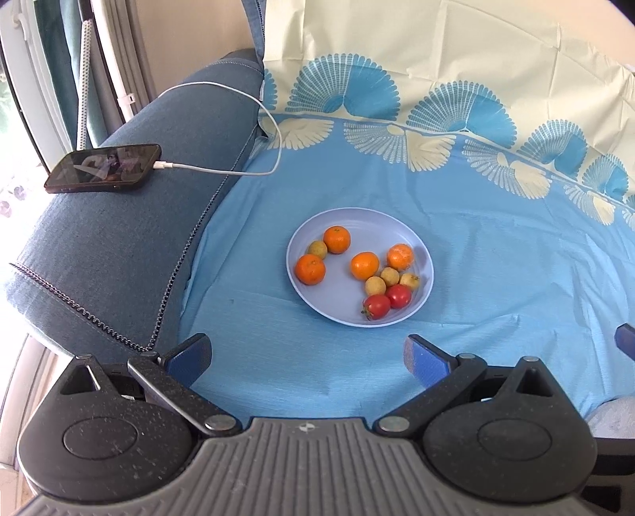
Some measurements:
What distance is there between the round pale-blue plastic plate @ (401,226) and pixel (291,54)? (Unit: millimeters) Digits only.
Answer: 443
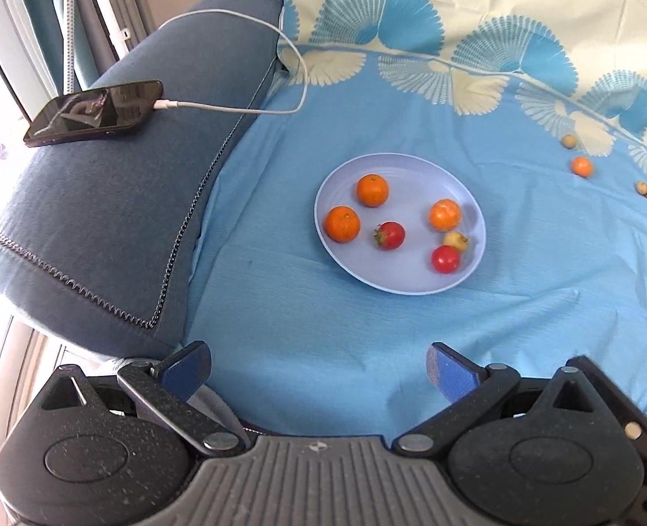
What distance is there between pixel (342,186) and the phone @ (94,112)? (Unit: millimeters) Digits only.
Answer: 287
